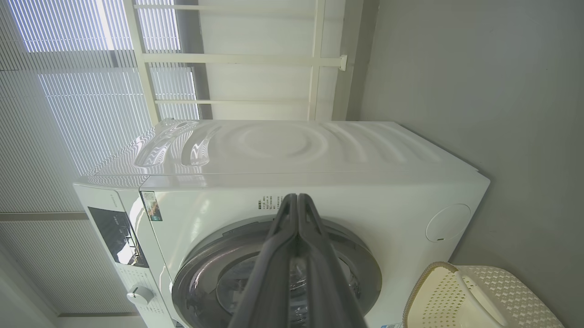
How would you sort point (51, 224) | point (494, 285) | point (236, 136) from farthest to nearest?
point (51, 224)
point (236, 136)
point (494, 285)

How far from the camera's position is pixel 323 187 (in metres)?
0.381

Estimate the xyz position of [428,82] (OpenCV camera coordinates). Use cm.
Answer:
(39.4, -23.5, 61.5)

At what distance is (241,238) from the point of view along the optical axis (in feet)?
1.246

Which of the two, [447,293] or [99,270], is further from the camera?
[99,270]

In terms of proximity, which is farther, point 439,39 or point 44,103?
point 44,103

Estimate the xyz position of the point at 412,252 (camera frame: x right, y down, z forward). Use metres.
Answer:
(0.271, 0.190, 0.479)

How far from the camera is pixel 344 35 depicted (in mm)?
1064

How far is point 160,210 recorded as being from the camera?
0.372 metres

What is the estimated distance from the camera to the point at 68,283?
5.433 feet

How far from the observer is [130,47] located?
1011 millimetres

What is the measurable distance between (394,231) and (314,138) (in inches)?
11.01

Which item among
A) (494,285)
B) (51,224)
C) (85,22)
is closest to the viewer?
(494,285)

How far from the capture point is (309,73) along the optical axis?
1063mm

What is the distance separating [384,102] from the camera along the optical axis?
84.0 centimetres

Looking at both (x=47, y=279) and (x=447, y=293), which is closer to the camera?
(x=447, y=293)

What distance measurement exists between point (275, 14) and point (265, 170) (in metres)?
0.884

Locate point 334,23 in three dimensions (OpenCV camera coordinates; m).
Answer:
(0.218, -0.685, 1.048)

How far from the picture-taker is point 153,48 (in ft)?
3.257

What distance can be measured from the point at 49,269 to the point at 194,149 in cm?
208.9

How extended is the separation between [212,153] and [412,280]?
1.829ft

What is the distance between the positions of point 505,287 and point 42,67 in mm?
1809

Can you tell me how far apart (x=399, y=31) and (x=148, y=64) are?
101.0 centimetres
